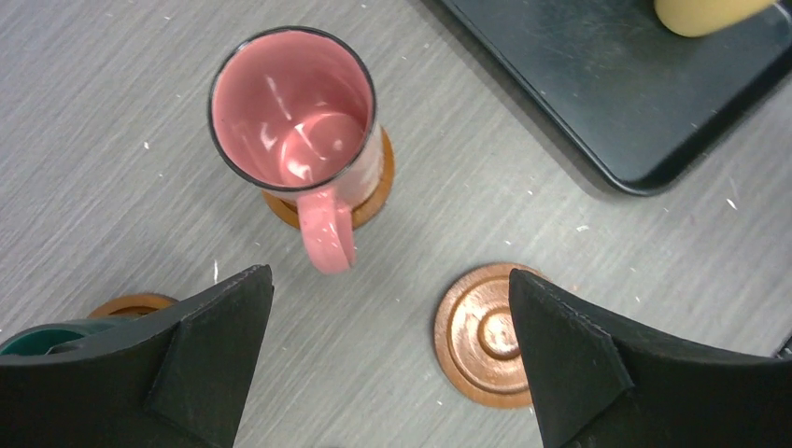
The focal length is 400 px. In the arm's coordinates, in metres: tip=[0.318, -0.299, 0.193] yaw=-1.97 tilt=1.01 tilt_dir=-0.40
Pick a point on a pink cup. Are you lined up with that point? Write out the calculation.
Pink cup: pixel (294, 107)
Going straight down, the gripper lands at: (392, 279)
Offset right in the picture ≈ -0.068 m
Offset up in the picture ≈ 0.121 m
Picture right, in the arm's axes = (cos(yaw), sin(yaw)) = (cos(-1.97), sin(-1.97)) = (-0.389, -0.921)
Picture up, in the arm's axes = (-sin(yaw), cos(yaw)) = (0.921, -0.389)
Move = offset right · picture right + offset up · picture up = -0.068 · (-0.389, -0.921) + 0.121 · (0.921, -0.389) = (0.138, 0.016) m
Goal = tip + move = (0.318, -0.299) + (0.138, 0.016) = (0.456, -0.283) m
Distance to move = √(0.138² + 0.016²) = 0.139 m
Lined up (within 0.02 m)? 0.139 ≥ 0.02, so no
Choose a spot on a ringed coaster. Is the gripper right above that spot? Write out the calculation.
Ringed coaster: pixel (476, 336)
Going straight down, the gripper lands at: (392, 279)
Offset right in the picture ≈ 0.065 m
Offset up in the picture ≈ -0.043 m
Picture right, in the arm's axes = (cos(yaw), sin(yaw)) = (cos(-1.97), sin(-1.97)) = (-0.389, -0.921)
Picture up, in the arm's axes = (-sin(yaw), cos(yaw)) = (0.921, -0.389)
Move = offset right · picture right + offset up · picture up = 0.065 · (-0.389, -0.921) + (-0.043) · (0.921, -0.389) = (-0.065, -0.043) m
Goal = tip + move = (0.318, -0.299) + (-0.065, -0.043) = (0.253, -0.342) m
Distance to move = √((-0.065)² + (-0.043)²) = 0.078 m
Lined up (within 0.02 m)? 0.078 ≥ 0.02, so no
